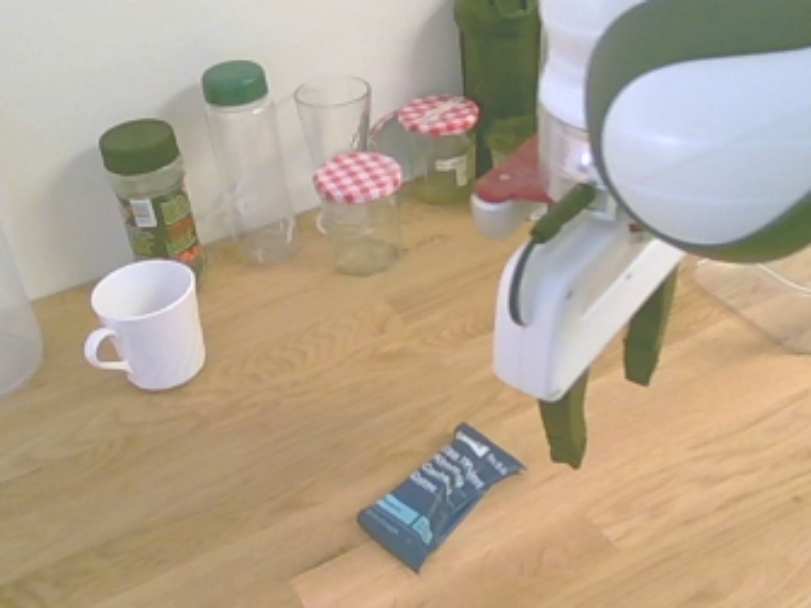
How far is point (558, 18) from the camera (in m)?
0.415
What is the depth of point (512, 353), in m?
0.464
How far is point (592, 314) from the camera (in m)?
0.475
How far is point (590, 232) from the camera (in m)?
0.455
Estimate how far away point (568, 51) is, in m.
0.422
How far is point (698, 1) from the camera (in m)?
0.297
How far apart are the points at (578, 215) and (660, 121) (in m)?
0.150
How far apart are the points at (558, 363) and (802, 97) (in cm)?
20.6
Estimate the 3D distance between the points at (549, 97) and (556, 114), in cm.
1.0
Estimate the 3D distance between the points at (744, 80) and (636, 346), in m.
0.336
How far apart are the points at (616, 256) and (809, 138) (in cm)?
19.8
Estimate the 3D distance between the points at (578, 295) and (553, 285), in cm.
2.1
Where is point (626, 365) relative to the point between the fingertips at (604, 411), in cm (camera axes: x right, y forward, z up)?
1.9, 2.4, 2.8
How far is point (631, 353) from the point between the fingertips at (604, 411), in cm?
4.4
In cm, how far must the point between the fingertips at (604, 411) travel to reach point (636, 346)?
4.7
